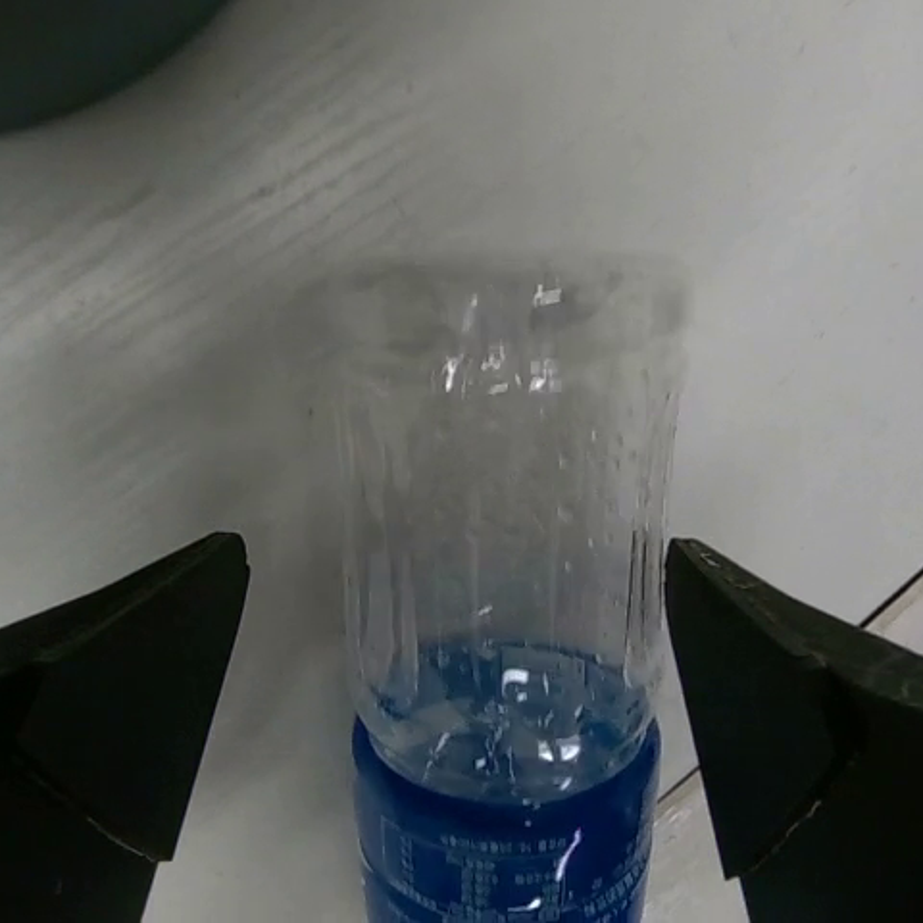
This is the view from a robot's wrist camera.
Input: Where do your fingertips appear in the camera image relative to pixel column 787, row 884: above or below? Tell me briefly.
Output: The fingertips appear above pixel column 787, row 884 in the camera image.
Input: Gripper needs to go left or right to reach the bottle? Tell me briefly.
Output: Easy: right.
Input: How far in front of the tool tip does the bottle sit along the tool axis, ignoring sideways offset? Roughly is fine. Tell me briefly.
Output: About 5 cm.
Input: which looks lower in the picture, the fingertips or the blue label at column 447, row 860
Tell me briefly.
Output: The blue label at column 447, row 860 is lower in the picture.
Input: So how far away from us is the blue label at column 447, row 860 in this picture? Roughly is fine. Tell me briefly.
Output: 13 cm, roughly.
